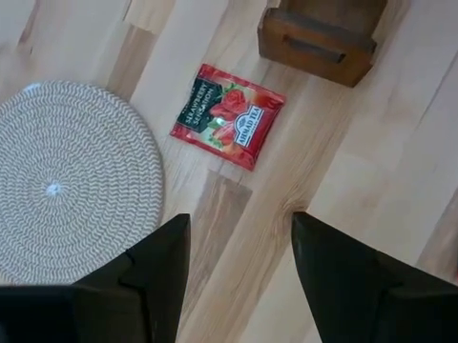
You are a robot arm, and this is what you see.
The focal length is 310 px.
If this photo were mirrored left to right, would the woven round disc end up on the right half? Answer in JSON. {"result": "yes"}
Suppose someone nudged the woven round disc closer to the gripper. In the camera's view, would it shift right or left? Answer in JSON. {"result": "right"}
With a gradient filter shading the lower part of the frame, which of the red sachet seen at <228, 114> or the woven round disc receives heavier shading? Answer in JSON. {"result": "the woven round disc"}
